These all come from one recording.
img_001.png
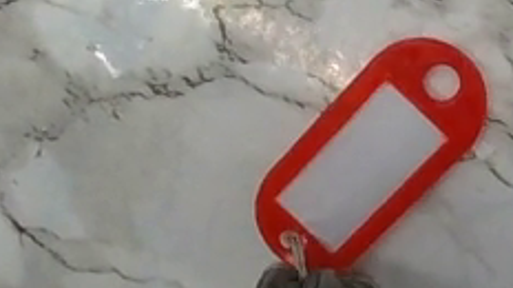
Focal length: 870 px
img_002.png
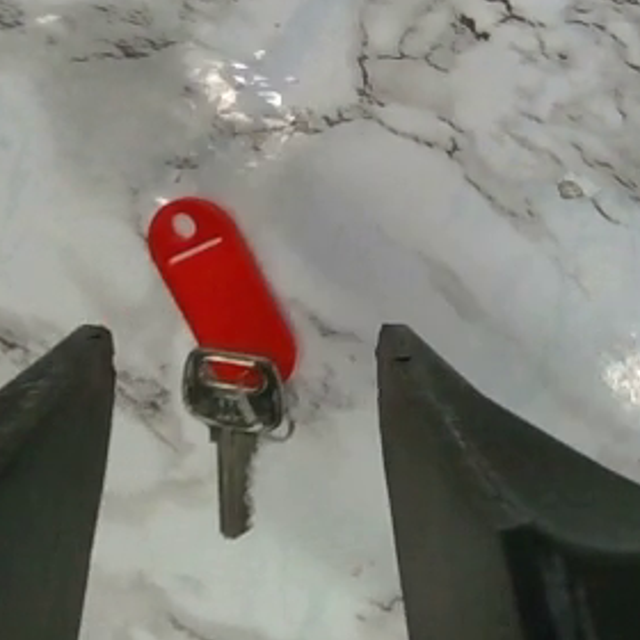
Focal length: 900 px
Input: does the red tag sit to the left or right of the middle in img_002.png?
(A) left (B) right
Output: (A) left
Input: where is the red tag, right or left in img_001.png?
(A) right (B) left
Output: (A) right
